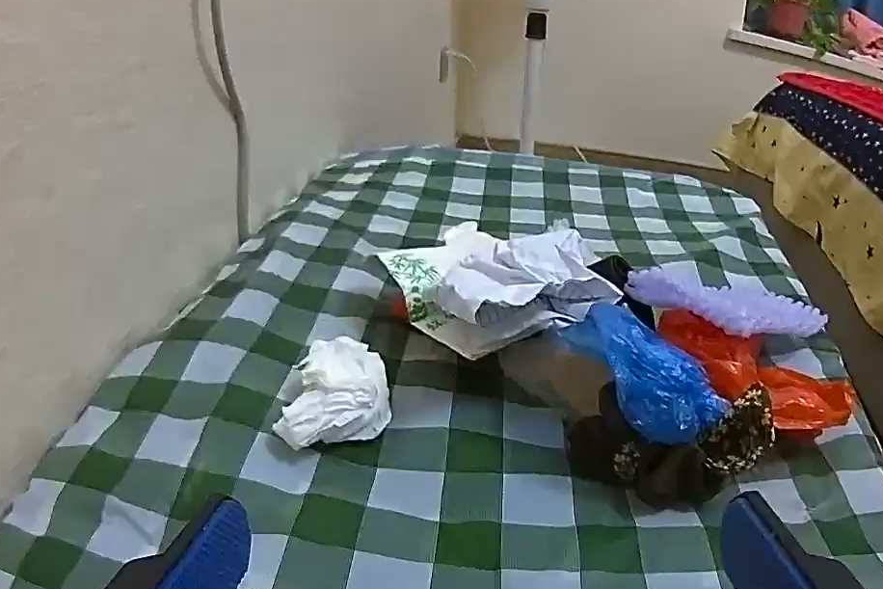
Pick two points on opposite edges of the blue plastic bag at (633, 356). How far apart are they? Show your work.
True size ≈ 7.2 cm
Endpoints: (593, 307), (696, 435)
Size in the image = √((696 - 593)² + (435 - 307)²) = 164 px
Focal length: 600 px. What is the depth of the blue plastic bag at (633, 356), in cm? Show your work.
Depth = focal length · true size / size in the image = 600 · 7.2 / 164 = 26.3 cm
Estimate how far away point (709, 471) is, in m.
0.254
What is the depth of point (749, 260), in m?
0.483
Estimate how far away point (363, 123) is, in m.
0.782
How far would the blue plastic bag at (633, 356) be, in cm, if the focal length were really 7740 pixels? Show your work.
Depth = focal length · true size / size in the image = 7740 · 7.2 / 164 = 339.8 cm
